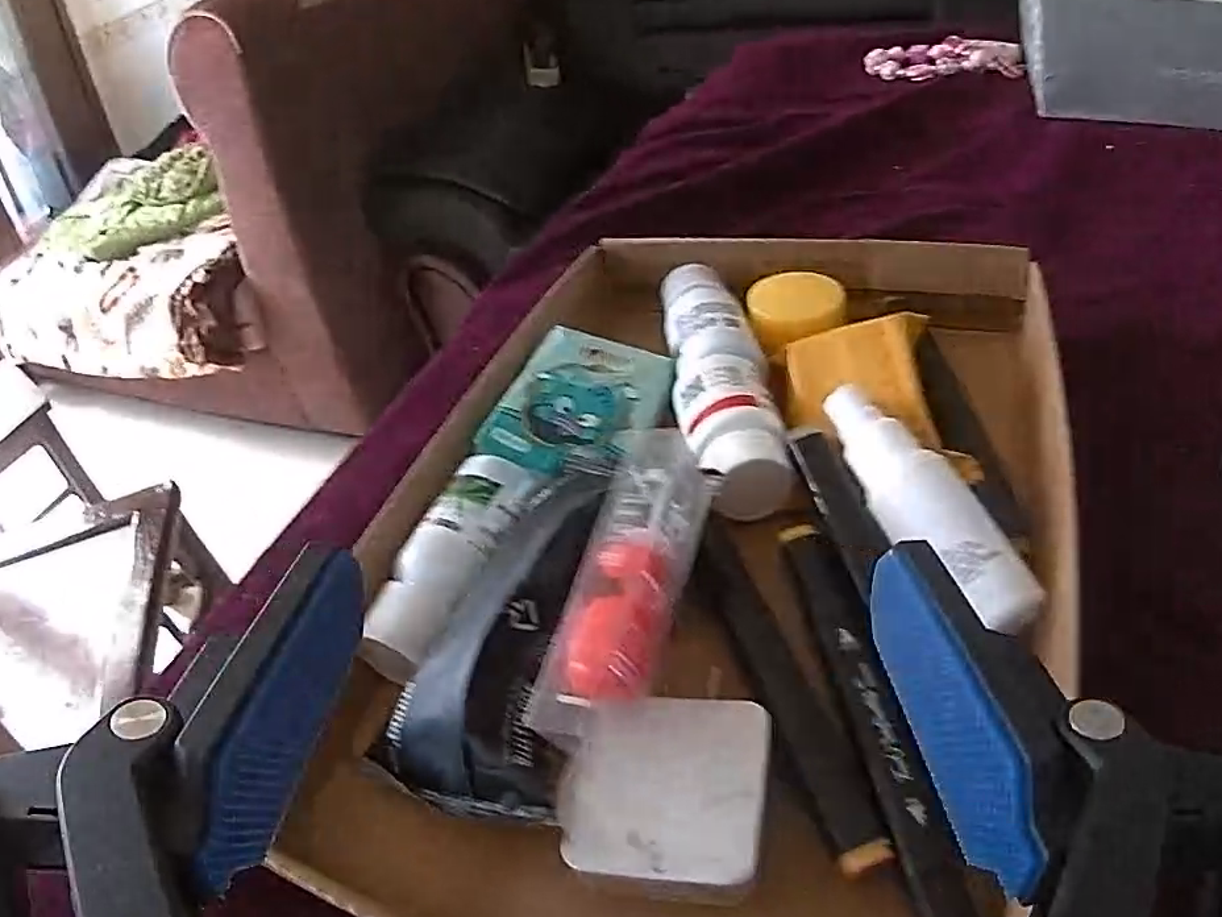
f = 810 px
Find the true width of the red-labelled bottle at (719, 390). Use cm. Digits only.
3.4
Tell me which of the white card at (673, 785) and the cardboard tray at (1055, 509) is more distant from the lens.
cardboard tray
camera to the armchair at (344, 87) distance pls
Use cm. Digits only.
129.9
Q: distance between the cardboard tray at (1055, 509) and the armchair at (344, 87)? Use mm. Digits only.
1334
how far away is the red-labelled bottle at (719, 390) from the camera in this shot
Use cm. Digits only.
26.9
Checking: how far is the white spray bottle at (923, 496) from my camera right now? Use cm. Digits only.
21.6
